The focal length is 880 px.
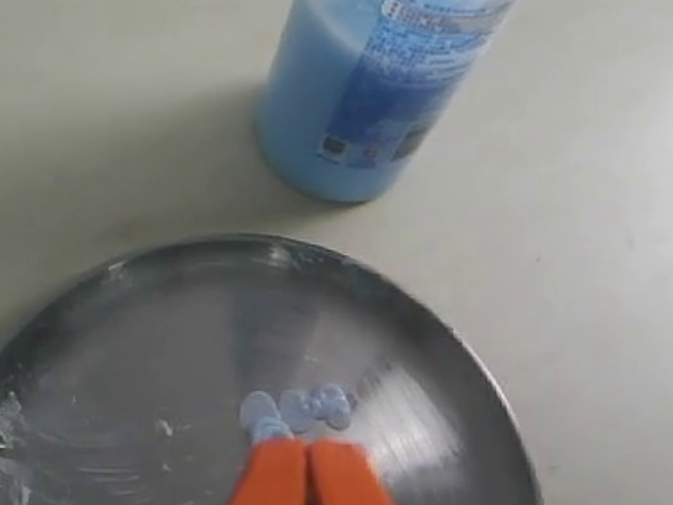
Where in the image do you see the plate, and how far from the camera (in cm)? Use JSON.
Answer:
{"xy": [61, 496], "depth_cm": 35.6}

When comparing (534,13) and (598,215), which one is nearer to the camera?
(598,215)

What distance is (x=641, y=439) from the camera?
1.457 ft

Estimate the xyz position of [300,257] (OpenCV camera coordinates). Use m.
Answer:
(-0.017, 0.003, 0.425)

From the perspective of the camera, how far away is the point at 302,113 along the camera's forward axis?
41.1 cm

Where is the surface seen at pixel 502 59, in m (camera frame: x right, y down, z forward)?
(0.099, -0.115, 0.536)

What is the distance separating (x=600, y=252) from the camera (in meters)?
0.490

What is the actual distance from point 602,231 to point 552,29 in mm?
141

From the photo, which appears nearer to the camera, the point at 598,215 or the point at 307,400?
the point at 307,400

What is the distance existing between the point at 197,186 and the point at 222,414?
0.120 m

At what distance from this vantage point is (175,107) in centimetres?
46.0

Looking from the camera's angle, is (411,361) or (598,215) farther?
(598,215)

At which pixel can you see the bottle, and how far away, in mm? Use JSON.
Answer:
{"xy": [390, 49], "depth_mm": 352}

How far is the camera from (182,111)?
1.508 feet

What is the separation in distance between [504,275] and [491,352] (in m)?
0.046

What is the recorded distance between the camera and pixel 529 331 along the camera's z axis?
0.455 metres

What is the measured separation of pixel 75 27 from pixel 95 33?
0.034 feet

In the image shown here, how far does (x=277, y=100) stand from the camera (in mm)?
426

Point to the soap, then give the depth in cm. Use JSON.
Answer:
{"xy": [295, 409], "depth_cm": 39.9}

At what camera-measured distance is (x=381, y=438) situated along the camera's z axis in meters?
0.404
